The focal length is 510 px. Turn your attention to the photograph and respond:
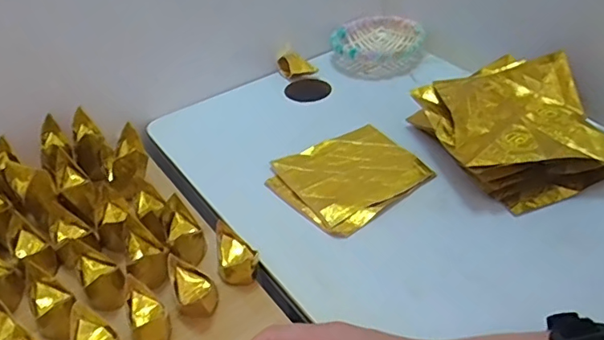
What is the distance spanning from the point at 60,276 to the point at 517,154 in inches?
16.35

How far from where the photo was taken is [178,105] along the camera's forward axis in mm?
1014

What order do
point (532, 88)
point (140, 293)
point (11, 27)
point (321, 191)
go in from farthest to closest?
point (11, 27) > point (532, 88) > point (321, 191) > point (140, 293)

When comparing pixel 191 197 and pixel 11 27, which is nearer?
pixel 191 197

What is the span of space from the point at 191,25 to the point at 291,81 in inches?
12.81

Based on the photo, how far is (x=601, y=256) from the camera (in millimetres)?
449

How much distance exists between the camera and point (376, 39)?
737 millimetres

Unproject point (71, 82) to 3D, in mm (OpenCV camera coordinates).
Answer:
(-453, -172, 1007)

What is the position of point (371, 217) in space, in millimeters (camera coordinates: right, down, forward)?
(63, 43, 467)

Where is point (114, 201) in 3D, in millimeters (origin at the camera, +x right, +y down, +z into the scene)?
(-177, 30, 485)

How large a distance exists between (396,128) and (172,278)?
0.363 metres

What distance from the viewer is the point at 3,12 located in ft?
3.021

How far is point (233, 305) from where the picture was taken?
1.386 ft

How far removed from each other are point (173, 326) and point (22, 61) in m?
0.788

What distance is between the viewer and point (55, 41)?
96.4 cm

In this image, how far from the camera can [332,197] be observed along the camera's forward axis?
0.484 meters

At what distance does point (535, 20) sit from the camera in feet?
1.586

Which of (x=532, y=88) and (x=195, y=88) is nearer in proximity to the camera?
(x=532, y=88)

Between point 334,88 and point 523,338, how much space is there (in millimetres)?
448

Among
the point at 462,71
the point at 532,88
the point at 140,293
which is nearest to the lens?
the point at 140,293

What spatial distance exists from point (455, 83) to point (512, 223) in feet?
0.543

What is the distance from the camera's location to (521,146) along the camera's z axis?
45.8 cm

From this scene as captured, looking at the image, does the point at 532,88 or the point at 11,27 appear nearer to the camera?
the point at 532,88
